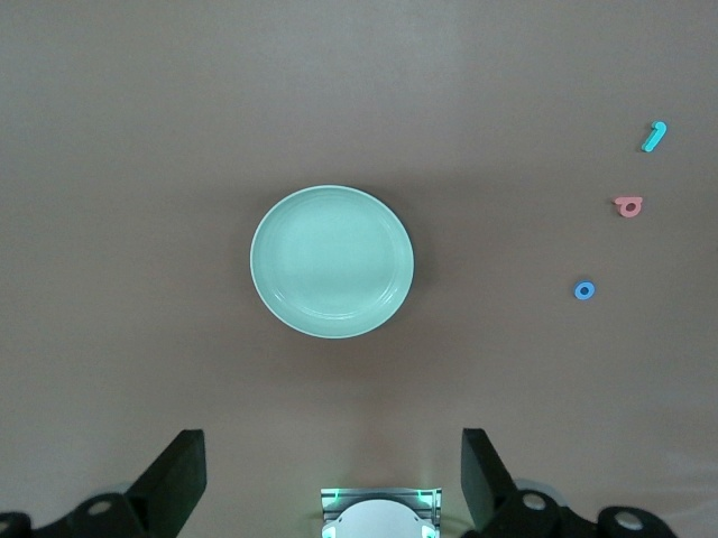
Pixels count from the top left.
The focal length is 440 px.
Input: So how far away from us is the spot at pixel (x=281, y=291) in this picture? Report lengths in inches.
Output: 22.0 inches
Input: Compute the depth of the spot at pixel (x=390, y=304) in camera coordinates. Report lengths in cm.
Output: 55.2 centimetres
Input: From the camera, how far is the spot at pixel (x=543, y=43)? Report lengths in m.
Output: 0.459 metres
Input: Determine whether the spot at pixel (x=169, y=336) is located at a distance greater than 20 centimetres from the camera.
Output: yes
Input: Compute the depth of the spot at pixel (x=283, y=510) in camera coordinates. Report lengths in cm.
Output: 71.9 centimetres
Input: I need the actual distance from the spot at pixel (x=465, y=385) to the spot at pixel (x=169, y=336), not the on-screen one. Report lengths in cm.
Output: 41.9 centimetres
